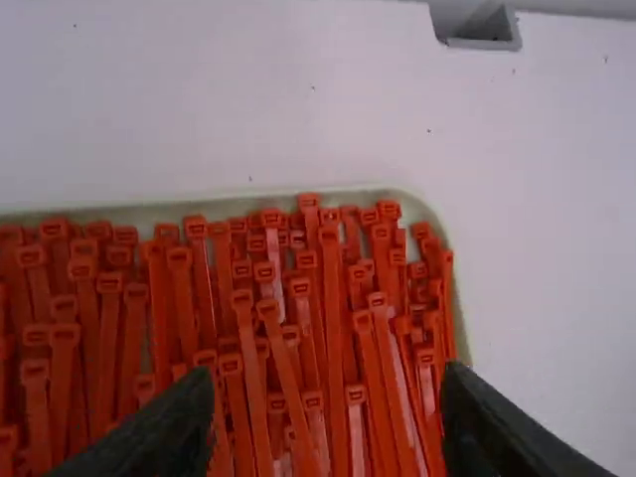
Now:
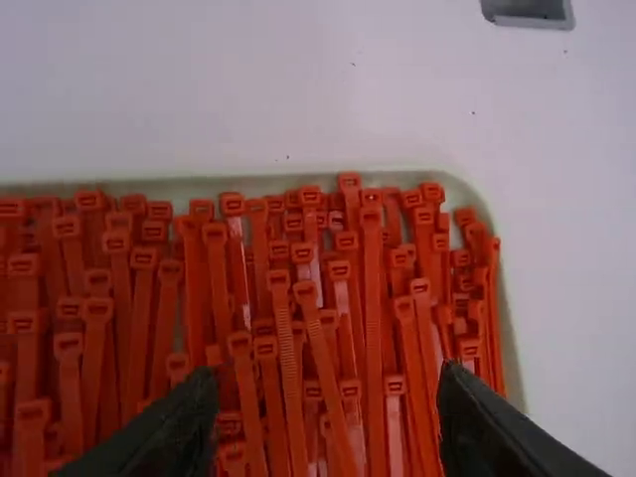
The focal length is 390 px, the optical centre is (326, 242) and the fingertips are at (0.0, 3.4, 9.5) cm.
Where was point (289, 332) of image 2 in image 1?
[253, 349]
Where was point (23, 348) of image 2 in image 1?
out of view
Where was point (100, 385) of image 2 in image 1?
[68, 409]
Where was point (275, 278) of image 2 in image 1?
[239, 297]
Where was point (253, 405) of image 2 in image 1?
[220, 420]
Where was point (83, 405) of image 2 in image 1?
[52, 431]
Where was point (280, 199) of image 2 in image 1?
[243, 220]
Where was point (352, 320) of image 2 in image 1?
[313, 335]
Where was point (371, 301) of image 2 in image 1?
[331, 316]
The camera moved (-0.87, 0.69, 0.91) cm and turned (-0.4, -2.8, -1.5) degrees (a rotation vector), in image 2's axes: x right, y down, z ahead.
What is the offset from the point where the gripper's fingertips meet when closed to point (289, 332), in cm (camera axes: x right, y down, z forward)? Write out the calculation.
In image 1: (253, 349)
Lens distortion: small
With the camera's turn undone = (253, 349) rotated by (0.4, 2.8, 1.5) degrees = (270, 344)
Shift in x = 270 - 289 = -19 px
Pixels from centre = 270 - 326 = -56 px
Depth = (focal length · move right - pixels from centre · move ahead) / shift = (390 · (-0.87) - (-56) · 0.91) / (-19) = (-339.3 - (-50.96)) / (-19) = -288.34 / (-19) = 15.2 cm
Right of the camera = (x - centre x) · depth / focal length = (289 - 326) · 15.2 / 390 = -1.4 cm
Down from the camera = (y - centre y) · depth / focal length = (332 - 242) · 15.2 / 390 = 3.5 cm
Offset = (right, down, depth) - fingertips = (-1.4, 3.5, 15.2) - (0.0, 3.4, 9.5) = (-1.4, 0.1, 5.7) cm
Would the fingertips close on that exact spot? no
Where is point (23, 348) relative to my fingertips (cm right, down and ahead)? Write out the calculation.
In image 1: out of view, so can't triangulate
Estimated depth ≈ 13.0 cm
Right of the camera ≈ -10.3 cm
Down from the camera ≈ 3.6 cm
Offset = (right, down, depth) - fingertips = (-10.3, 3.6, 13.0) - (0.0, 3.4, 9.5) = (-10.3, 0.2, 3.5) cm
Would the fingertips close on that exact spot? no
